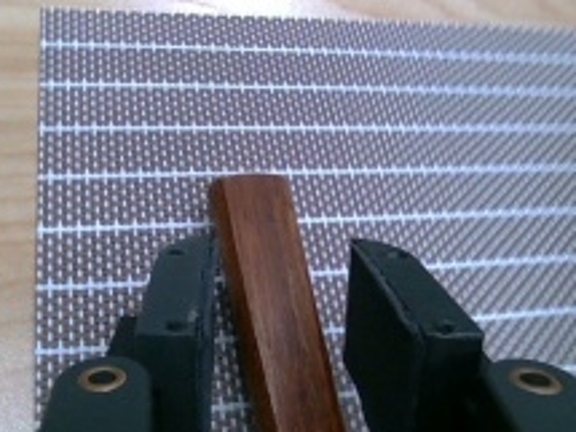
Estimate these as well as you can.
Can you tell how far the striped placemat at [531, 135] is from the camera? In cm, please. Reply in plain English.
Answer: In this image, the depth of the striped placemat at [531, 135] is roughly 16.3 centimeters.
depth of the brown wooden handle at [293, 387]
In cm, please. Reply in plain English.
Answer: The camera is separated from the brown wooden handle at [293, 387] by 8.6 centimeters.
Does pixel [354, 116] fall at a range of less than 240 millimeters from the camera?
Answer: Yes
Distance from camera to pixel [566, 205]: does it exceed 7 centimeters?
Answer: Yes
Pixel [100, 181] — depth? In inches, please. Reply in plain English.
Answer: Pixel [100, 181] sits 4.9 inches from the camera.
